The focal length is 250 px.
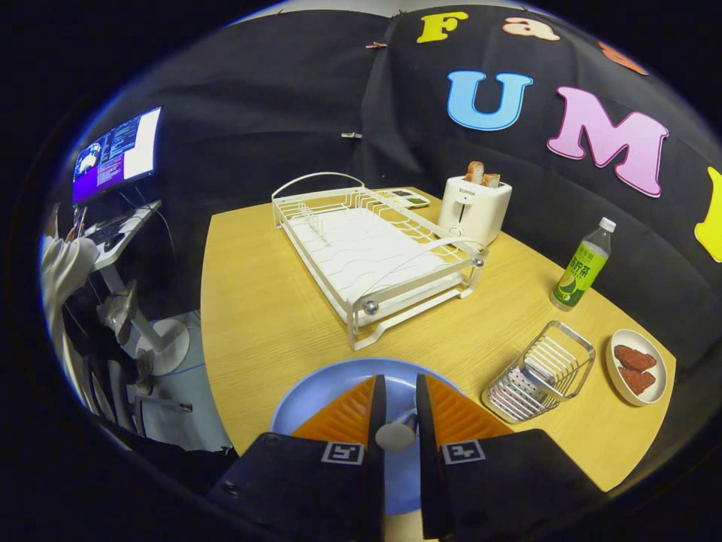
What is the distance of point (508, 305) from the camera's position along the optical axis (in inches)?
14.12

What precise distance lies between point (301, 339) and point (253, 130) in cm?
91.9

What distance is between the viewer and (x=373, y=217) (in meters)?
0.616

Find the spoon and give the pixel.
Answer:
[397, 434]

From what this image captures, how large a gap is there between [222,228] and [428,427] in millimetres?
705

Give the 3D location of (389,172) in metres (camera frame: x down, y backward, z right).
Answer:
(-0.500, -1.008, 0.109)

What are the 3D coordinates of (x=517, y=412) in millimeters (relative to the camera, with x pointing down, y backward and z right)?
(163, -169, 149)

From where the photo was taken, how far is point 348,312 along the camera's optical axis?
0.256m

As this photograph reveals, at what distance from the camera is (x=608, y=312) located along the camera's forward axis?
318mm

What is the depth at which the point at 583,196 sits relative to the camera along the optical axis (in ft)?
1.363

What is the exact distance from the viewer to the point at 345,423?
0.091 metres

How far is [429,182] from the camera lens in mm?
856

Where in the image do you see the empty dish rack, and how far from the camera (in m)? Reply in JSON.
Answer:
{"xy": [374, 256], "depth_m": 0.468}

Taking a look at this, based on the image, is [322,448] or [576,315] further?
[576,315]

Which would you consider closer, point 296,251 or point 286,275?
point 286,275

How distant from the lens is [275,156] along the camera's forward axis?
859 mm

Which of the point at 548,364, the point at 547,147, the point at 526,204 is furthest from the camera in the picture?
the point at 526,204

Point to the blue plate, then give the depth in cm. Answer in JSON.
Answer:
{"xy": [307, 403], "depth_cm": 20.5}

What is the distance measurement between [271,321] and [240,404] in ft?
0.479

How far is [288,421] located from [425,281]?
23.8 cm
